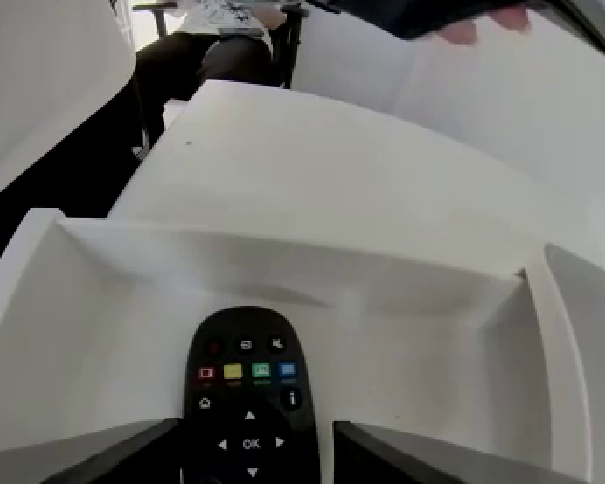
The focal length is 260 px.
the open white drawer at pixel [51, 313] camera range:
0.080 m
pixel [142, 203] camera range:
0.164 m
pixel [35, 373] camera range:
0.067 m
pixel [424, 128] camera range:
0.313 m
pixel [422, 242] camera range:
0.196 m
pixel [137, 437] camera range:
0.064 m
